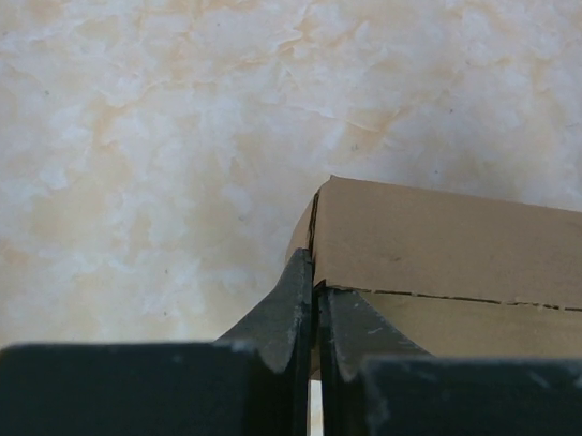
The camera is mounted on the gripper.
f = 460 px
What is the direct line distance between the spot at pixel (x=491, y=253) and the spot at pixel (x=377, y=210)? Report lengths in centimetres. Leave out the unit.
3.7
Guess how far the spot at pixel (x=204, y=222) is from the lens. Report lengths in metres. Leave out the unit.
0.335
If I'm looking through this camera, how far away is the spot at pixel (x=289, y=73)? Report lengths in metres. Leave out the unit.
0.361
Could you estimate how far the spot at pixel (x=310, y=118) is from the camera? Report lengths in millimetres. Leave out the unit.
355
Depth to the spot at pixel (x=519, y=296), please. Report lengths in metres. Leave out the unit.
0.124
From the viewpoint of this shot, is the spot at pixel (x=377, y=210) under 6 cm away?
no
